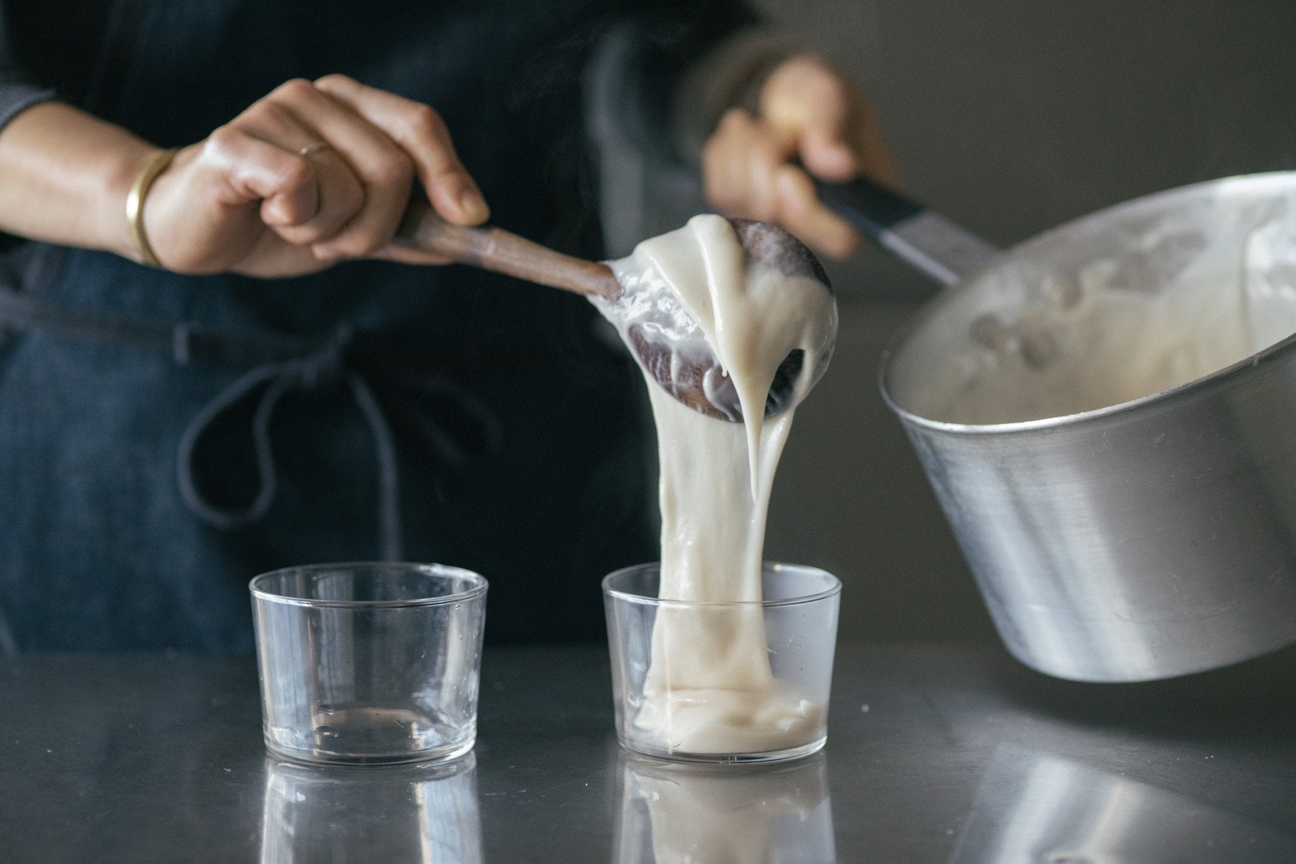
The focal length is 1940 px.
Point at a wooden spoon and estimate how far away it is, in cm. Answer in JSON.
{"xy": [605, 285], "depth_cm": 71.5}
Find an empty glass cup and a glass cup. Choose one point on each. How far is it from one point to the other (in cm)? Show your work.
Empty glass cup: at (369, 659), depth ≈ 68.3 cm
Glass cup: at (722, 666), depth ≈ 69.3 cm
Gap across the image ≈ 12.5 cm
Depth gap = 69.3 - 68.3 = 1.0 cm
Straight-line distance = √(gap across the image² + depth gap²) = √(12.5² + 1.0²) = 12.5 cm
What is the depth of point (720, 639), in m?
0.691
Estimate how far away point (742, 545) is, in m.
0.715
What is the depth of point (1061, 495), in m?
0.684
